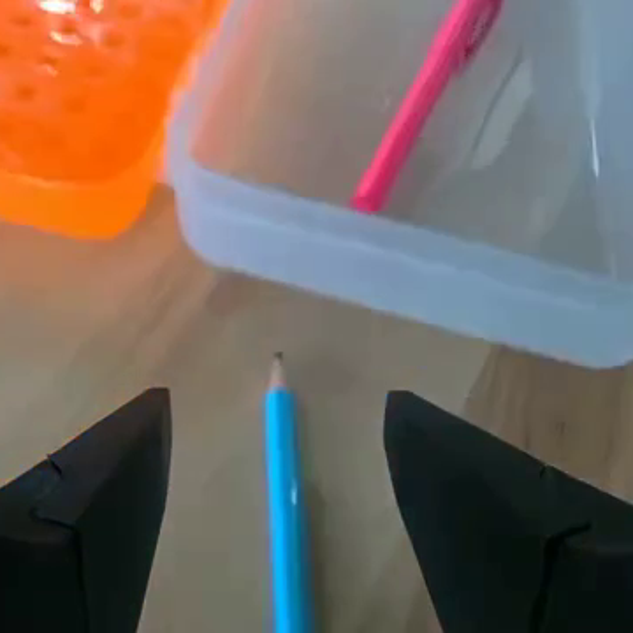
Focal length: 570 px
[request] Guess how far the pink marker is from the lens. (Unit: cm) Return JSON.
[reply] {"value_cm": 17.4}
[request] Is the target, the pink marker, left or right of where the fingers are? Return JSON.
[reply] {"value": "right"}
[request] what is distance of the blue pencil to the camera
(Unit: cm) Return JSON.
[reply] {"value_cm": 13.5}
